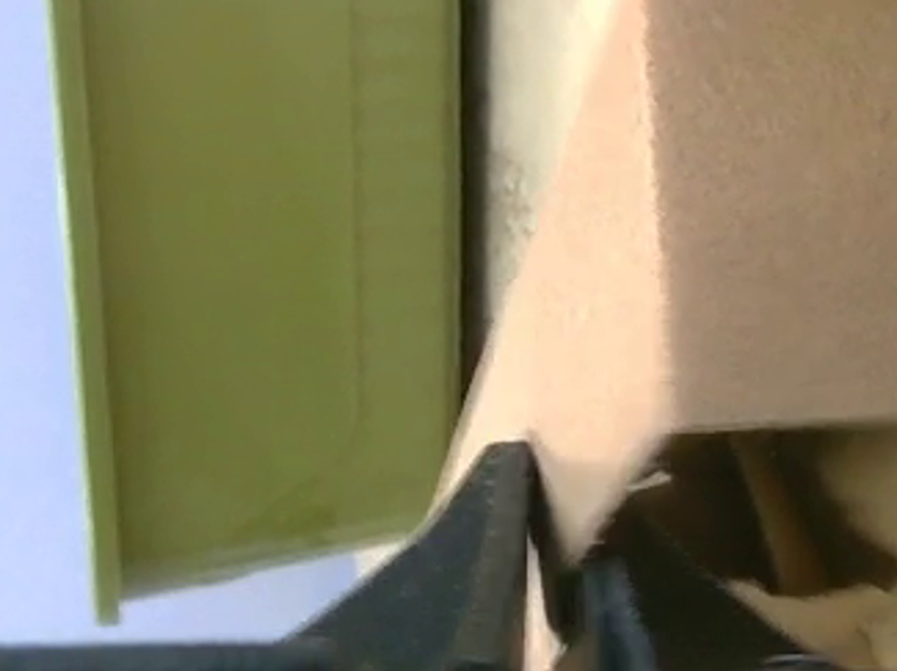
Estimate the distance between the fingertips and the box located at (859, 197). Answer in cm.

7.4 cm

